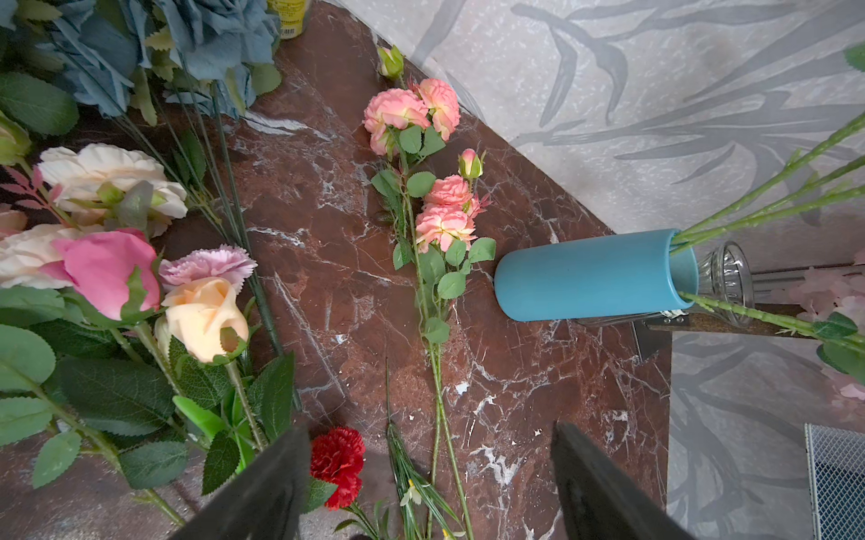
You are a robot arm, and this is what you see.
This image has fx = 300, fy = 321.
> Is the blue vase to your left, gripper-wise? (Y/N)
N
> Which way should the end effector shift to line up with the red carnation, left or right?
left
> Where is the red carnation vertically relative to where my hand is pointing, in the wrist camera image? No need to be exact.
down by 18 cm
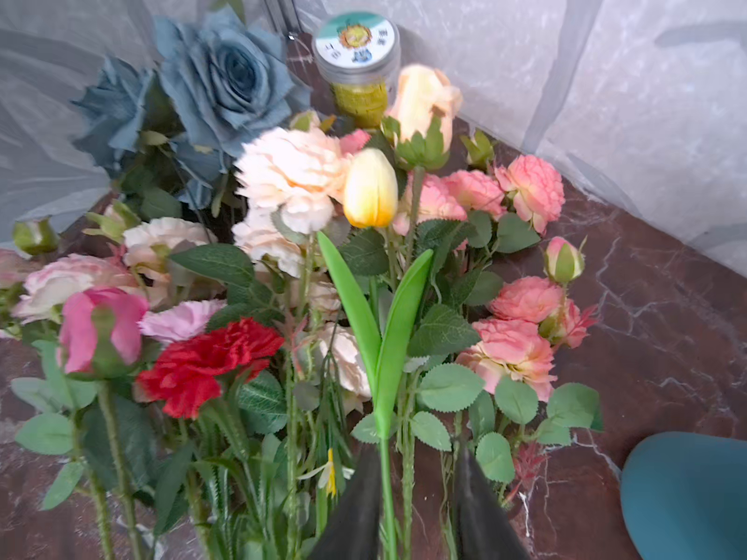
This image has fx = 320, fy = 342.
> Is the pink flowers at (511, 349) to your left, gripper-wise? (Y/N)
N
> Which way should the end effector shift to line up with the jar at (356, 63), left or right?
left
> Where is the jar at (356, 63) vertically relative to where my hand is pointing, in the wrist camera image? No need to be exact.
up by 13 cm
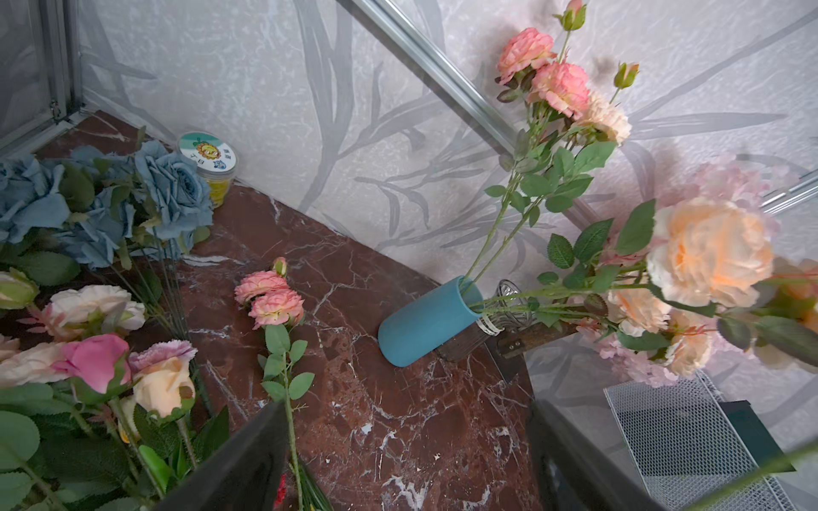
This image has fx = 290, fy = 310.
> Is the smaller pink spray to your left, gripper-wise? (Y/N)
N
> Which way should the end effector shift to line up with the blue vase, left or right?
right
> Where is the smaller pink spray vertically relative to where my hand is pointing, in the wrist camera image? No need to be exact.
up by 10 cm
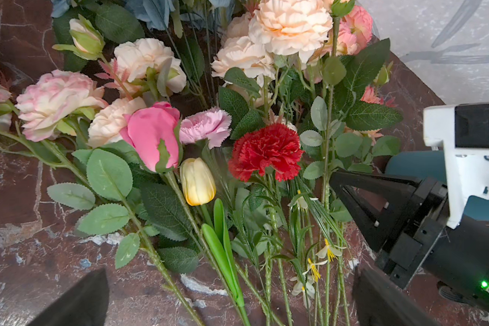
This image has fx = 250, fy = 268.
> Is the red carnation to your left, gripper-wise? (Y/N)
N
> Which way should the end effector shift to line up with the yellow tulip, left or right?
left
